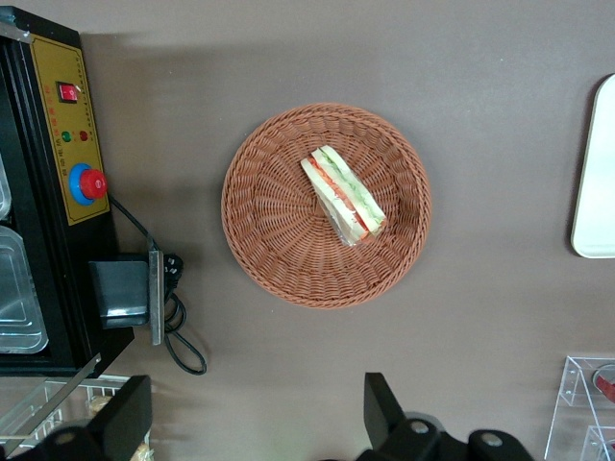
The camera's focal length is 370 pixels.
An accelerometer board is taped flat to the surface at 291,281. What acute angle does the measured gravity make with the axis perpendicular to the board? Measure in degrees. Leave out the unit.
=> 48
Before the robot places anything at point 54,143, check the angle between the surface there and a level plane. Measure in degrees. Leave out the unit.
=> 85
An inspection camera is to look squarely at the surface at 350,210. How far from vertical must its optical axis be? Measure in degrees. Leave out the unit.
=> 37
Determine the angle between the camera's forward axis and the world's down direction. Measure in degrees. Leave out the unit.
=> 15
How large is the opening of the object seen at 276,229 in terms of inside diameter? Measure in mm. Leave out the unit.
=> 272
